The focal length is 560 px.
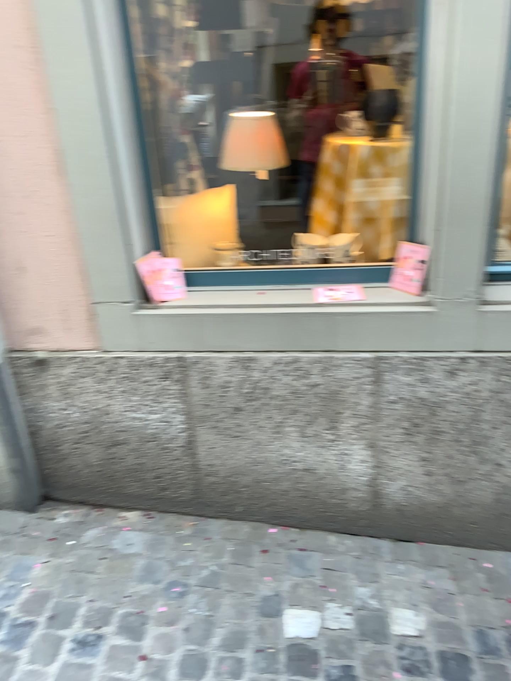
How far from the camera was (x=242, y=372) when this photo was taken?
1846 millimetres

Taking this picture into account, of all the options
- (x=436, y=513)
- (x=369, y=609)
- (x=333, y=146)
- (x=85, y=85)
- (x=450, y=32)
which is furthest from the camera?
(x=333, y=146)

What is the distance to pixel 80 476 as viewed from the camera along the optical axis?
2113 mm

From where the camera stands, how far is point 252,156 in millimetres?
1800

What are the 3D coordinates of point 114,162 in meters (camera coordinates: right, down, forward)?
(-0.41, -0.50, 1.65)

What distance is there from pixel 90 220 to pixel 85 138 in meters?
0.24

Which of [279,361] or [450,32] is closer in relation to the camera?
[450,32]

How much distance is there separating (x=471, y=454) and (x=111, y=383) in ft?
4.00

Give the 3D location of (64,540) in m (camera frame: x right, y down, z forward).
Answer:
(-0.67, 0.73, 1.98)

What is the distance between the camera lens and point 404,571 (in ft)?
6.17

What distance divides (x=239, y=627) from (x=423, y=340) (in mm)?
1026

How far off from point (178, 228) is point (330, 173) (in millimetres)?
625

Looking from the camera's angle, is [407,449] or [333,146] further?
[333,146]

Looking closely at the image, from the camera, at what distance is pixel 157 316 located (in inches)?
71.7

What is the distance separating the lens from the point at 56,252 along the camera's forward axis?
178 cm

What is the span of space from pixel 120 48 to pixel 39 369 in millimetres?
1061

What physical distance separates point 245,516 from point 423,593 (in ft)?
2.14

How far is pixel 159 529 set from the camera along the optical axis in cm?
204

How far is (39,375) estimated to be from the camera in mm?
1956

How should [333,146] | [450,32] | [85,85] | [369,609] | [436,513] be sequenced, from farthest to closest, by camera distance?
[333,146], [436,513], [369,609], [85,85], [450,32]

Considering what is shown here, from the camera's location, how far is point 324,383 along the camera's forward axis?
1.82m

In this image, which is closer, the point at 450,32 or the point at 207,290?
the point at 450,32

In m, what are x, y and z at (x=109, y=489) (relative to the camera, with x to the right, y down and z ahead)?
(-0.54, 0.59, 2.11)
